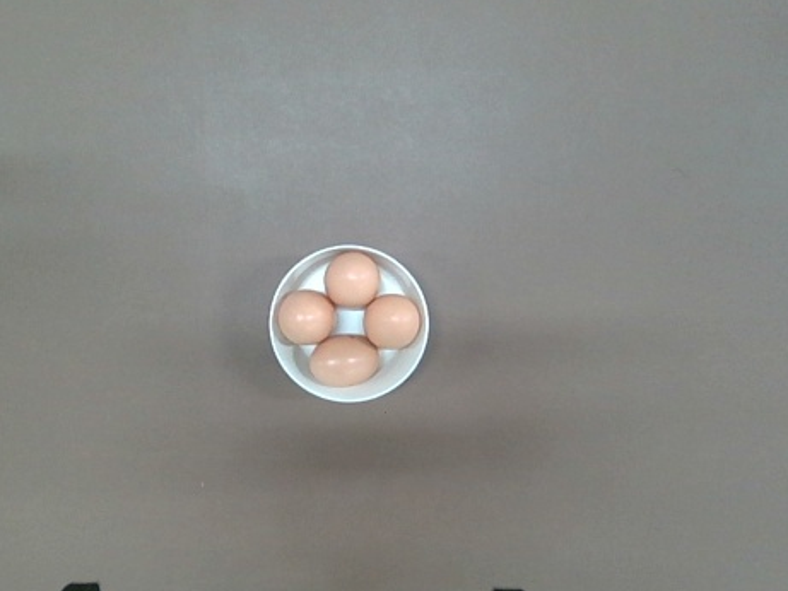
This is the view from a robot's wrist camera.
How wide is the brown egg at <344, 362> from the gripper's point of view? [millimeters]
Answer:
53 millimeters
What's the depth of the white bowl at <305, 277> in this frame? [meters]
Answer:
0.520 meters
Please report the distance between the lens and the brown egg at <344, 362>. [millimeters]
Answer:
504 millimeters
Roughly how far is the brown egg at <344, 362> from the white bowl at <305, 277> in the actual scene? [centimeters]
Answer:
7.5 centimeters
